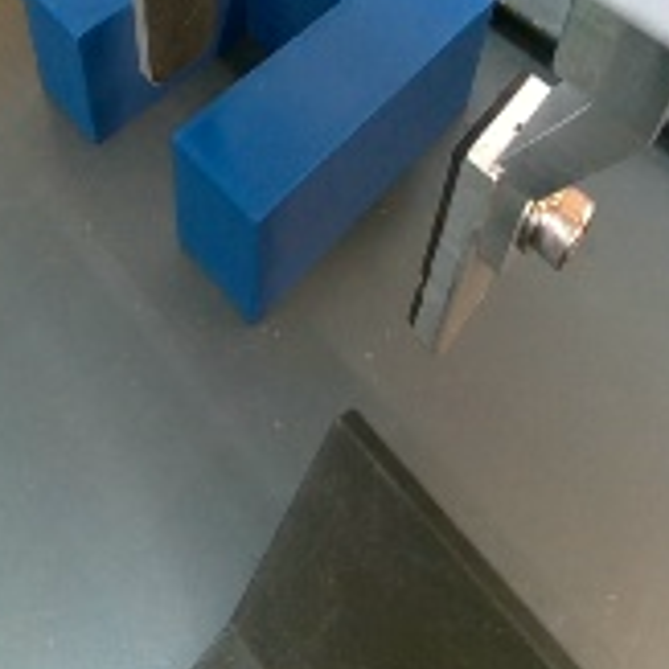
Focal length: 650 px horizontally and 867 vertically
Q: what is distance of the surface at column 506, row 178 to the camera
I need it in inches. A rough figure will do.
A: 4
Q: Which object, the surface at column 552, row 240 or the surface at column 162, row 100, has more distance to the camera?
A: surface at column 162, row 100
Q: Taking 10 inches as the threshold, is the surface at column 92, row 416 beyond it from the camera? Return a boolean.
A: false
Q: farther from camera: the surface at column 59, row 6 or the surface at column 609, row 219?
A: surface at column 609, row 219
